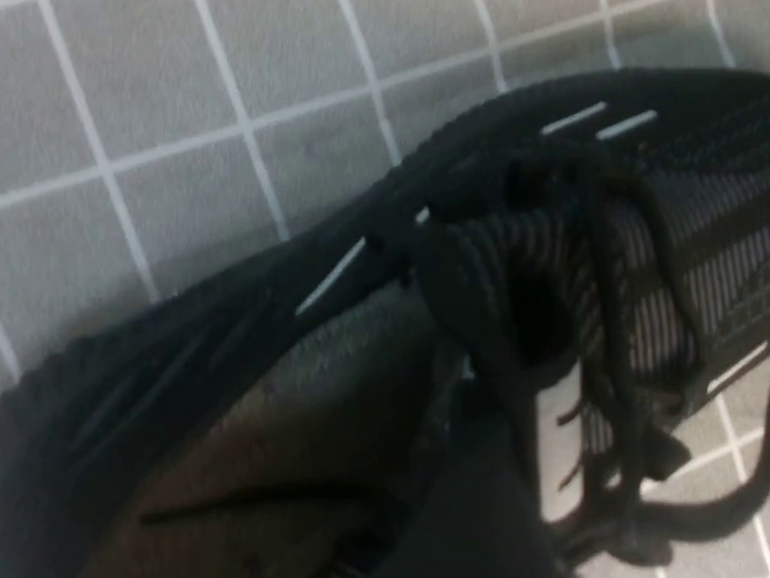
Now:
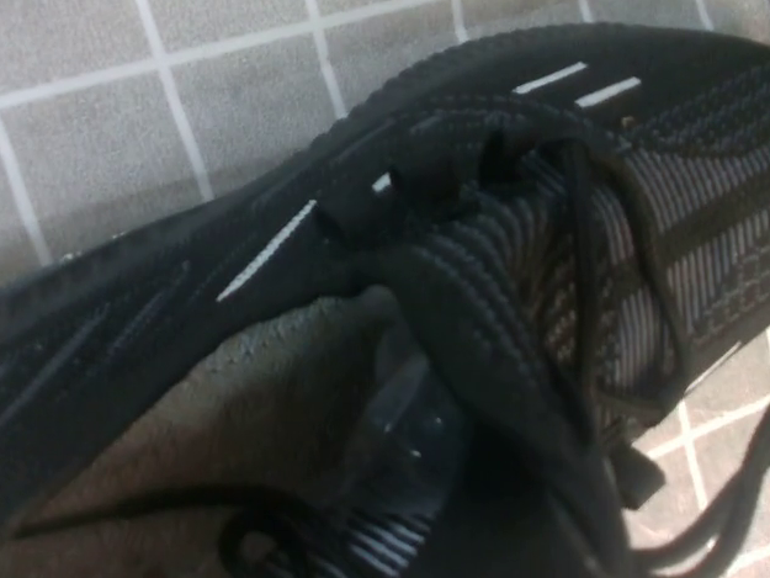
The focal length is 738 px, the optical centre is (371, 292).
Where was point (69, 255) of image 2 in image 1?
[175, 293]
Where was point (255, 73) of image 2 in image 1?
[323, 131]
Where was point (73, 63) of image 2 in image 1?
[173, 132]
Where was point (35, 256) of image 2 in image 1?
[146, 296]
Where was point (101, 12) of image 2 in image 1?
[195, 89]
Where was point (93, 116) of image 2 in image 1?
[190, 175]
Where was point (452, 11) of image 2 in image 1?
[493, 67]
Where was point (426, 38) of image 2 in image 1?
[471, 92]
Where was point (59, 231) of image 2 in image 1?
[166, 273]
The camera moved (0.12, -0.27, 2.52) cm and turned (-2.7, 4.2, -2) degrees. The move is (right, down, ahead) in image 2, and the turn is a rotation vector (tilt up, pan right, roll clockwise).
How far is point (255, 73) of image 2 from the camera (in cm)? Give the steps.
Same point in image 1: (323, 131)
Lens distortion: small
Without the rotation = (323, 131) rotated by (2.7, -4.2, 2) degrees = (274, 90)
Disparity in x = 274 − 255 = 19 px
Pixels from centre = 274 − 371 = -97 px
Depth = (focal length × move right − pixels from centre × move ahead) ÷ disparity = (738 × 0.12 − (-97) × 2.52) ÷ 19 = (88.56 − (-244.44)) ÷ 19 = 333 ÷ 19 = 17.5 cm
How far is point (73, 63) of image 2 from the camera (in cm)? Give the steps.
Same point in image 1: (173, 132)
Lens distortion: small
Without the rotation = (173, 132) rotated by (2.7, -4.2, 2) degrees = (118, 83)
Disparity in x = 118 − 73 = 45 px
Pixels from centre = 118 − 371 = -253 px
Depth = (focal length × move right − pixels from centre × move ahead) ÷ disparity = (738 × 0.12 − (-253) × 2.52) ÷ 45 = (88.56 − (-637.56)) ÷ 45 = 726.12 ÷ 45 = 16.1 cm
